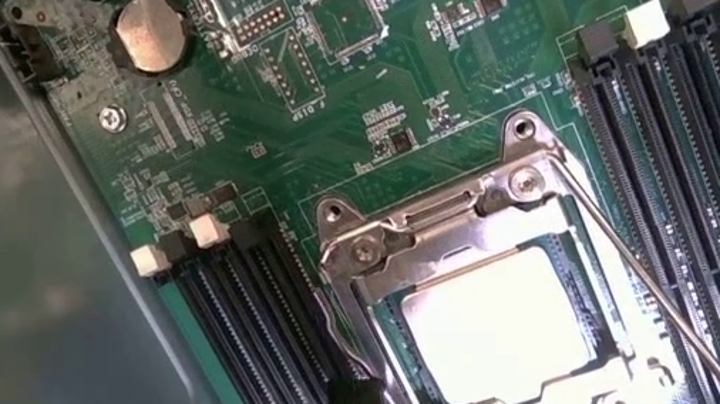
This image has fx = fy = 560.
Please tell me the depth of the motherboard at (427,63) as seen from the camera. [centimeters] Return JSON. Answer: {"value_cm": 15}
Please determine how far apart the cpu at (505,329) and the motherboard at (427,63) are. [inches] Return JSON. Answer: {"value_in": 3}
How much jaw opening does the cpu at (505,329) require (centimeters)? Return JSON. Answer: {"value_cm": 4}
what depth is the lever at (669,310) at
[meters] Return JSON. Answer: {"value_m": 0.13}
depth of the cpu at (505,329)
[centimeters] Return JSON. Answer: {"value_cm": 15}
